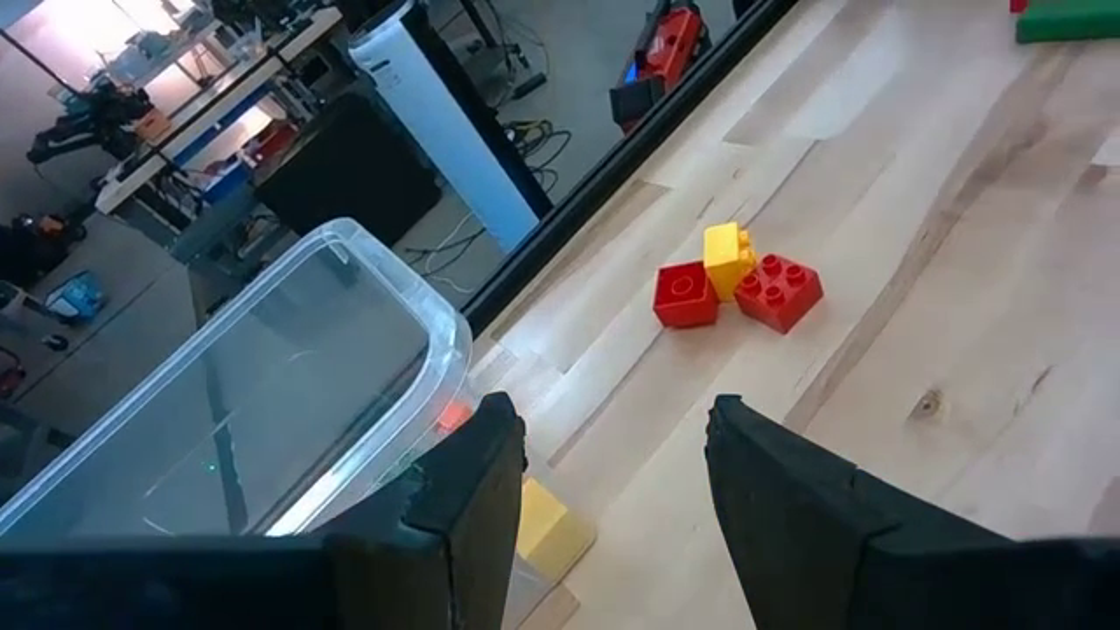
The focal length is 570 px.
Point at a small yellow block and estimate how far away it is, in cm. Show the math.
Position in the image: (553, 534)
Endpoints: (521, 556), (563, 506)
Size in pixels = √((563 - 521)² + (556 - 506)²) = 65 px
Physical size ≈ 2.9 cm
Distance = focal length × physical size / size in pixels = 570 × 2.9 / 65 = 25.4 cm
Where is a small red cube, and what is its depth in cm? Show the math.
Position in the image: (686, 303)
Endpoints: (681, 265), (688, 326)
Size in pixels = √((688 - 681)² + (326 - 265)²) = 61 px
Physical size ≈ 3.7 cm
Distance = focal length × physical size / size in pixels = 570 × 3.7 / 61 = 34.6 cm
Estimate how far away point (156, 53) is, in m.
3.240
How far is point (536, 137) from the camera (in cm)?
258.5
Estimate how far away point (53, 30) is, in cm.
324.7
